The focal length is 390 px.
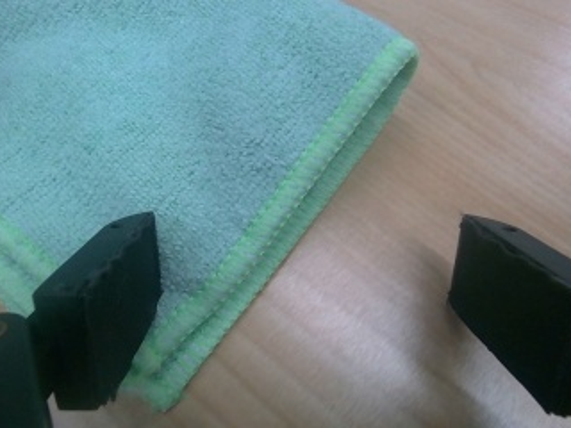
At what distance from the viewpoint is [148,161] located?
9.6 cm

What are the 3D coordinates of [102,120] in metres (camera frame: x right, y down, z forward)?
(-0.048, -0.025, 0.101)

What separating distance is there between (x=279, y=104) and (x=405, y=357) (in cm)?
7.0

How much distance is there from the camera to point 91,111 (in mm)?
102

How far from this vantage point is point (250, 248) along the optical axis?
0.10 metres

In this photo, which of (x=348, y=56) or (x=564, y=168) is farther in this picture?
(x=564, y=168)

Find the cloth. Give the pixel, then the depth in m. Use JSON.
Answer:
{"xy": [163, 115], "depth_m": 0.099}

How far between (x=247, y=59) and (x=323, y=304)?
0.07m

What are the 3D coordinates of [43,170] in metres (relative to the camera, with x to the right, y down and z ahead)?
(-0.063, -0.011, 0.098)

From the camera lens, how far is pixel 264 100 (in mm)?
93

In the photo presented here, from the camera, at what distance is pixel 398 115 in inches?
5.18

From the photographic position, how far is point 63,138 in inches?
3.95

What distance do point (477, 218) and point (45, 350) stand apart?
8.5cm

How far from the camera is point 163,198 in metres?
0.09

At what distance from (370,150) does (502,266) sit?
0.201 ft

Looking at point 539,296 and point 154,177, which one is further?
point 154,177

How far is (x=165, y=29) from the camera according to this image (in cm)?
10.5

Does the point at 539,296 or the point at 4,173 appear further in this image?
the point at 4,173
